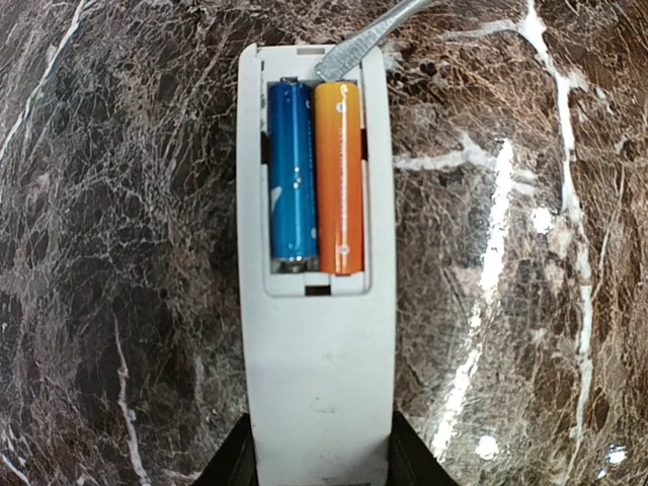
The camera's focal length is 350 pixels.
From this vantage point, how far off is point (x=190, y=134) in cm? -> 11.2
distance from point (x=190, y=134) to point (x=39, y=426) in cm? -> 15.2
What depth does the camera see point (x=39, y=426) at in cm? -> 11.2
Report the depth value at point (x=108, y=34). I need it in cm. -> 12.1
